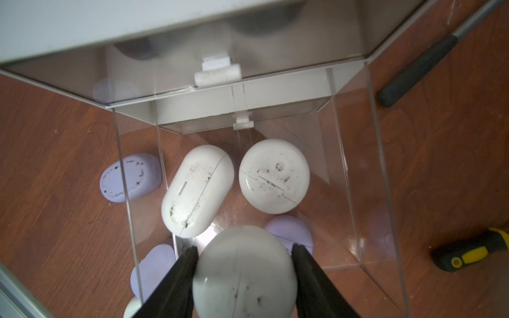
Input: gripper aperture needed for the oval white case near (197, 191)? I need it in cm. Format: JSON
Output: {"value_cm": 3.8}
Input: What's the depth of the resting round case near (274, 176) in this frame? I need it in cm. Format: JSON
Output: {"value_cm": 12.0}
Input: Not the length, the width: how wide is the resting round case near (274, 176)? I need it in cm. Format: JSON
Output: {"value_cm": 4.8}
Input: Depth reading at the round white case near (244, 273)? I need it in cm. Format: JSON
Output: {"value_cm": 7.4}
